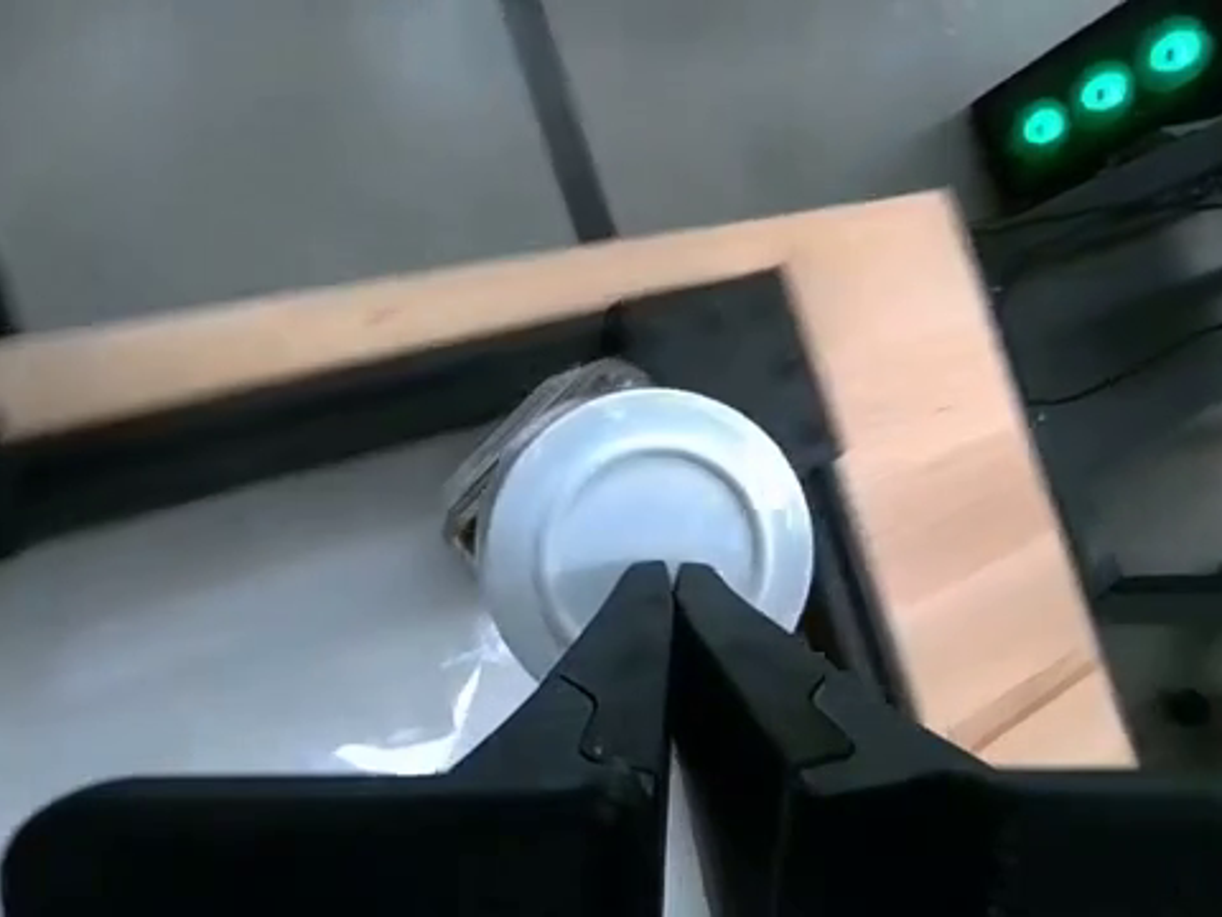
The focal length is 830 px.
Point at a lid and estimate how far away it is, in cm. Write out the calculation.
Location: (650, 480)
Endpoints: (481, 553), (801, 491)
Size in pixels = sqrt((801 - 481)**2 + (553 - 491)**2) = 326 px
Physical size ~ 4.7 cm
Distance = focal length * physical size / size in pixels = 830 * 4.7 / 326 = 12.0 cm
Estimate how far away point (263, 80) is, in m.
1.015
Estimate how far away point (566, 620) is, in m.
0.106
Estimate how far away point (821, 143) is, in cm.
137.1
